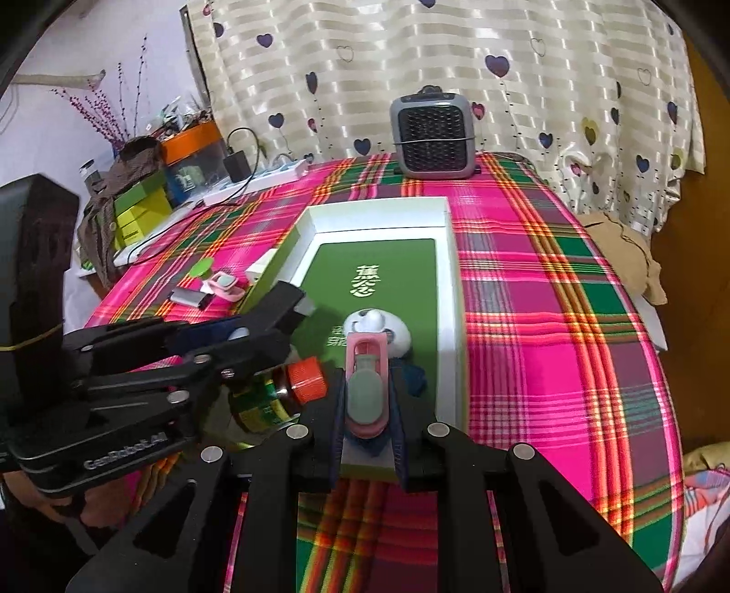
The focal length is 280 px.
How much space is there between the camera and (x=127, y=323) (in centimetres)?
13.0

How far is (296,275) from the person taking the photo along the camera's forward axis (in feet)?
0.841

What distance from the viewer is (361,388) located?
107mm

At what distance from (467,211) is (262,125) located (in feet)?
2.195

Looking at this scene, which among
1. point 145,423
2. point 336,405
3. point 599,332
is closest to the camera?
point 145,423

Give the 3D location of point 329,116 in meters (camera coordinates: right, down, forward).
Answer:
(-0.087, -0.483, 0.592)

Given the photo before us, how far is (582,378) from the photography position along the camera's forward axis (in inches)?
5.10

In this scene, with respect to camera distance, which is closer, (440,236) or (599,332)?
(599,332)

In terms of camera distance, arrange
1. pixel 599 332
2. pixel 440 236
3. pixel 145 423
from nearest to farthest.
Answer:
pixel 145 423, pixel 599 332, pixel 440 236

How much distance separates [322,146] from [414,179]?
0.448 meters

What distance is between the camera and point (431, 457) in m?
0.070

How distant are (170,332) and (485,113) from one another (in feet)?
2.438

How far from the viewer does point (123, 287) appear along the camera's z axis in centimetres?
37.1

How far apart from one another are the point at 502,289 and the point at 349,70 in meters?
0.650

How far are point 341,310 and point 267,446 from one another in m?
0.147

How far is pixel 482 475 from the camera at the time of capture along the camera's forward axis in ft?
0.189

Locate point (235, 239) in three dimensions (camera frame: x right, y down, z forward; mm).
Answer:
(-181, -95, 361)

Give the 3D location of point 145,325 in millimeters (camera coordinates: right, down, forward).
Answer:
(-130, 11, 130)

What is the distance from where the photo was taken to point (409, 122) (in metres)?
0.324

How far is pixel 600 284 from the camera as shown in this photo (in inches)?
6.93

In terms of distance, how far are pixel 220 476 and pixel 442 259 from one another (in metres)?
0.223

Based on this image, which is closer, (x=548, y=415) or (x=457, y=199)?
(x=548, y=415)

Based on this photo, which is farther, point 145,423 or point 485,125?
point 485,125
